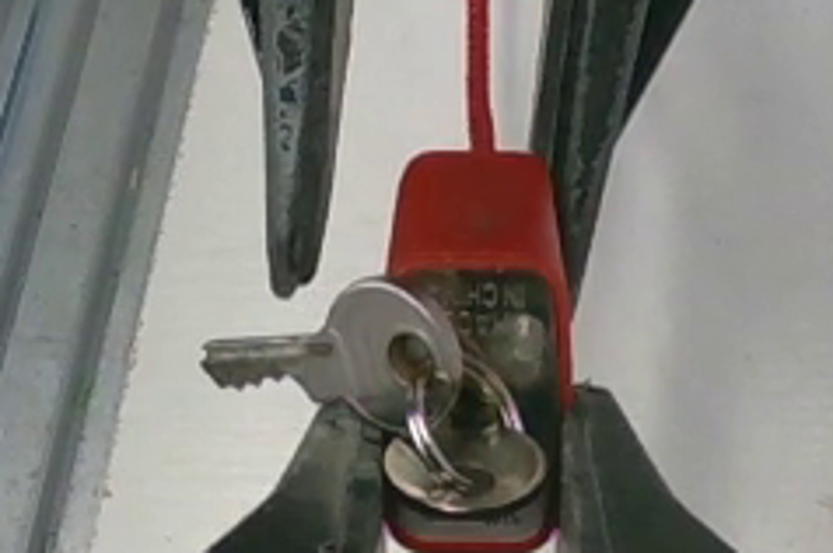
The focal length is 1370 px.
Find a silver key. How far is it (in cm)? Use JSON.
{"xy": [386, 337], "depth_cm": 12.6}
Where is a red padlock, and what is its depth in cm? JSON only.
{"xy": [477, 222], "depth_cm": 13.7}
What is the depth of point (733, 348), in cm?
34.6
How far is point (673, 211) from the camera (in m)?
0.36
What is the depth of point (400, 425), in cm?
12.6
